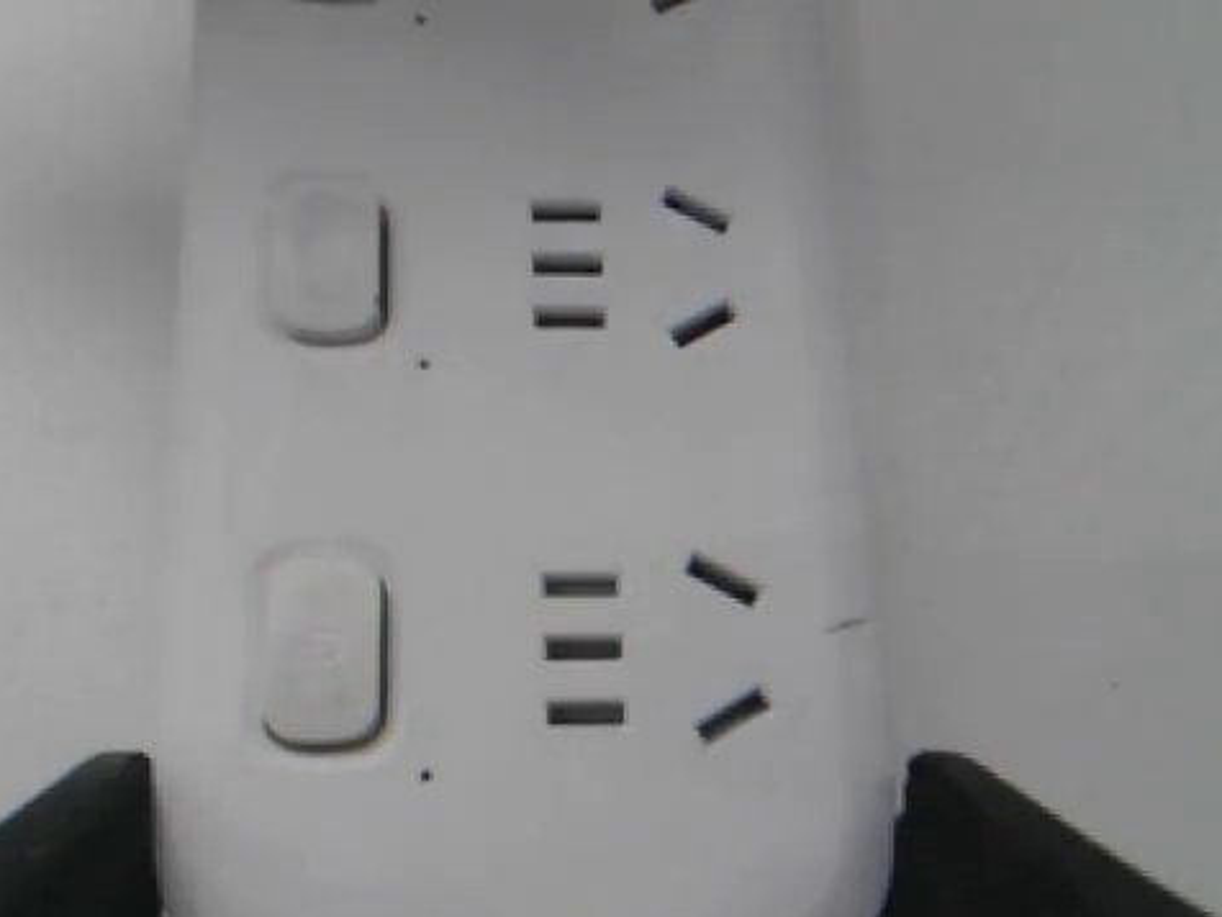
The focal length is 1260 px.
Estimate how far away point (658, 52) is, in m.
0.15
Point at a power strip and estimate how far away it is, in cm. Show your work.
Position in the image: (522, 733)
Edges: (178, 506), (856, 506)
Span in pixels = 856 - 178 = 678 px
True span: about 7.0 cm
Distance from the camera = focal length * true span / span in pixels = 1260 * 7.0 / 678 = 13.0 cm
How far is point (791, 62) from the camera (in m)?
0.15
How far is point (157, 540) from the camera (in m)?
0.15
